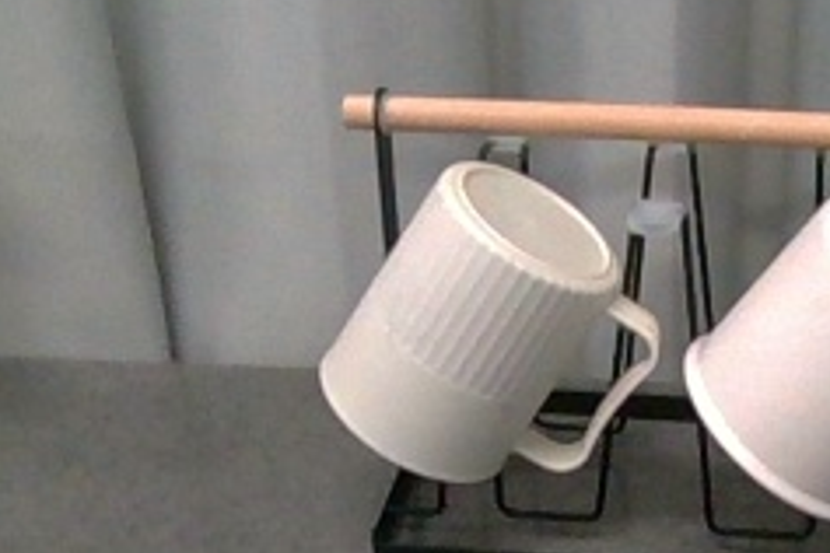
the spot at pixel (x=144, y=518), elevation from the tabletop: 0 cm
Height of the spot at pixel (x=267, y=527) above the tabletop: 0 cm
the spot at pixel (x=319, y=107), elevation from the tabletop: 14 cm
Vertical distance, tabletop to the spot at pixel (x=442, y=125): 17 cm
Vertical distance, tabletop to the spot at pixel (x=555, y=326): 12 cm
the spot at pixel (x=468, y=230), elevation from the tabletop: 16 cm
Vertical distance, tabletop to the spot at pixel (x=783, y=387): 11 cm
